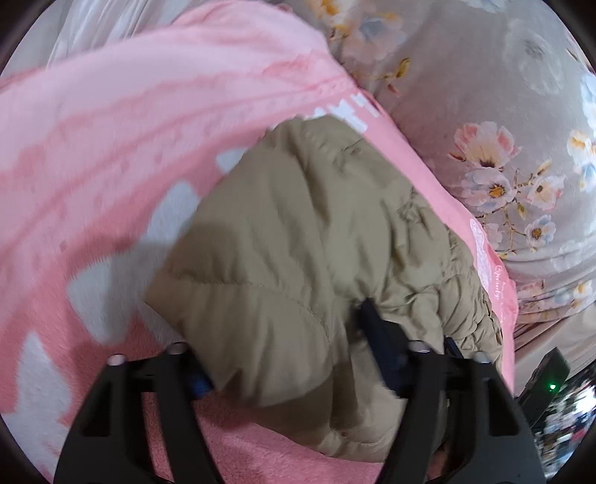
Query: Does the spot at pixel (256, 53) or the spot at pixel (366, 414) sit farther from the camera?
Result: the spot at pixel (256, 53)
Query: camera to the jacket at (298, 231) distance pls
Result: approximately 111 millimeters
Query: Tell me whether the spot at pixel (200, 166) is closer to the camera than the spot at pixel (115, 218).
Result: no
Query: From where this photo was taken, how far away is the spot at pixel (452, 117)?
Result: approximately 439 millimeters
Query: Which is nearer to the camera, would you say: the spot at pixel (227, 294) or the spot at pixel (209, 144)?
Result: the spot at pixel (227, 294)
Query: Tell me the distance between the jacket at (298, 231) and the spot at pixel (115, 218).
Result: approximately 110 millimeters
